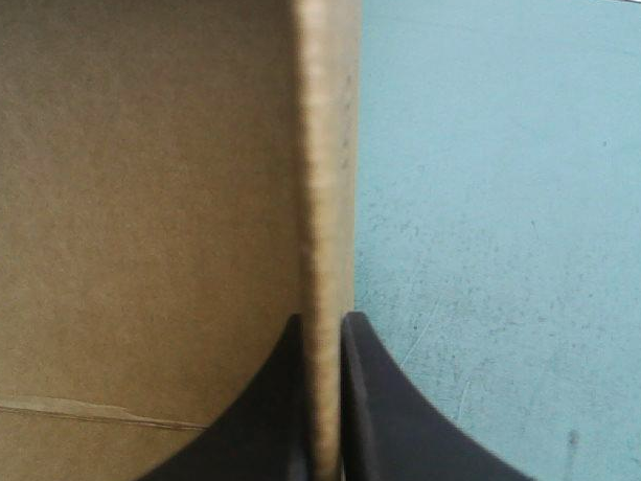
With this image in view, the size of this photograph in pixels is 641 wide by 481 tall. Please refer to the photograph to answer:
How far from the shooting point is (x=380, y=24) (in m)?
0.444

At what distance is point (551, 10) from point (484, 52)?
0.242ft

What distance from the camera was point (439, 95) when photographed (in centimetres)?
42.1

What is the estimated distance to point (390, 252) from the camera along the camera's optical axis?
38.6cm

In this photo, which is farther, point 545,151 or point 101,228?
point 545,151

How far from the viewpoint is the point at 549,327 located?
14.35 inches

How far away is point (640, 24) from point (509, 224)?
220mm

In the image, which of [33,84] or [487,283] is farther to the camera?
[487,283]

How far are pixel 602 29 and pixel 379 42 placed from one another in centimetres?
18.9

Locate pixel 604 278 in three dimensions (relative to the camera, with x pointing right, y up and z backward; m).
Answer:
(0.202, -0.027, -0.372)

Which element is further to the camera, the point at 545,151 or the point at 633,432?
the point at 545,151

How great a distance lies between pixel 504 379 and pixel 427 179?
0.153 metres

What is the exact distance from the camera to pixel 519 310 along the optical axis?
1.210 feet

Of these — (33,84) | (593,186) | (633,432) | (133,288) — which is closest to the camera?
(33,84)

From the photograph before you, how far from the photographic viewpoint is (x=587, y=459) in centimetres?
34.0

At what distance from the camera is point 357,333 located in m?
0.108

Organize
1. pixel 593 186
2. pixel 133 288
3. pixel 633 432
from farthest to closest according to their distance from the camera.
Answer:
pixel 593 186
pixel 633 432
pixel 133 288

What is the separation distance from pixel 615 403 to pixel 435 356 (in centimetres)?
11.8

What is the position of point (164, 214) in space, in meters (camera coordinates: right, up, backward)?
(-0.053, 0.009, -0.175)

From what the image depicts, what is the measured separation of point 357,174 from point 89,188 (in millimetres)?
256

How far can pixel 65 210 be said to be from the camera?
0.580 ft

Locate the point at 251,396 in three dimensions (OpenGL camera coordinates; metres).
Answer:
(-0.011, -0.025, -0.085)

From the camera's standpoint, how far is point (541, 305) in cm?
36.9
